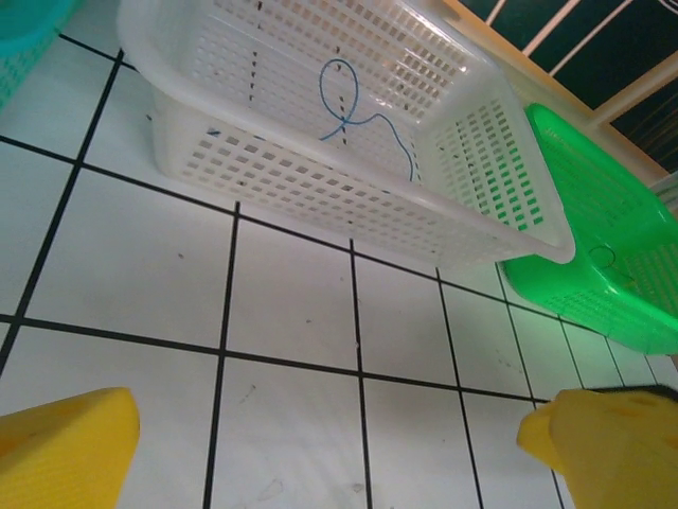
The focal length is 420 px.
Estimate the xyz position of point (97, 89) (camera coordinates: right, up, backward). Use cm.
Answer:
(-16.0, 11.2, -27.7)

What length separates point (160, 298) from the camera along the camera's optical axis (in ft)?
0.778

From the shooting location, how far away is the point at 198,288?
0.830ft

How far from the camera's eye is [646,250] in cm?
64.5

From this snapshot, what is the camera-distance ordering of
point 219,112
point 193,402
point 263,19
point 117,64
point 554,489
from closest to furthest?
1. point 219,112
2. point 193,402
3. point 117,64
4. point 554,489
5. point 263,19

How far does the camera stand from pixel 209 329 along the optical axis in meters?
0.245

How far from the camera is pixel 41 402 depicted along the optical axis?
0.608 ft

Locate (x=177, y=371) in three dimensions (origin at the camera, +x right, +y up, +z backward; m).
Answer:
(-0.086, -0.062, -0.224)

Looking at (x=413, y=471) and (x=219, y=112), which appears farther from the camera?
(x=413, y=471)

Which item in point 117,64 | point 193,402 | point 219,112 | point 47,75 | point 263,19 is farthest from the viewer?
point 263,19

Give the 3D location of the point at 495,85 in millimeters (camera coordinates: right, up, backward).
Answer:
(169, 183, -444)

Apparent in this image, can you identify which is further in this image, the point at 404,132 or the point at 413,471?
the point at 404,132

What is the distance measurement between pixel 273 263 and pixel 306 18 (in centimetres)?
25.1

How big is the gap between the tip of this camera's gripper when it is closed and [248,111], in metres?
0.146

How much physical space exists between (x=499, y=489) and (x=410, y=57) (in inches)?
15.94

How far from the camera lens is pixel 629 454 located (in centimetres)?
7.1

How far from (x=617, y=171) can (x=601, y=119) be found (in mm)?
88

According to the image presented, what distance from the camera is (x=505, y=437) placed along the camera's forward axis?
0.344 metres

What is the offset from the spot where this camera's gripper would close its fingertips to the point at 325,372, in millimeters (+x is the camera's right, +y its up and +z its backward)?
(-9, -42, -182)

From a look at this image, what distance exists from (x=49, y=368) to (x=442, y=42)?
0.432 metres

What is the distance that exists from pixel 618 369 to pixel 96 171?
591 mm

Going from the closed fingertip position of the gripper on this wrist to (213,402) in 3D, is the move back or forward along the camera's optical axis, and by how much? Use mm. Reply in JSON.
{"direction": "forward", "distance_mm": 134}

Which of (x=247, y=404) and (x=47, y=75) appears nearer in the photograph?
(x=247, y=404)

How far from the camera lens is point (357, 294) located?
325 millimetres

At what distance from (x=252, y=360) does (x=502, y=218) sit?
0.262m

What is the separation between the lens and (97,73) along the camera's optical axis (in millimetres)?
283

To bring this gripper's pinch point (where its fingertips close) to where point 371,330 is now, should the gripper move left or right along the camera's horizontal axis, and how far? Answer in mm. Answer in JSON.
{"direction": "right", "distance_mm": 24}
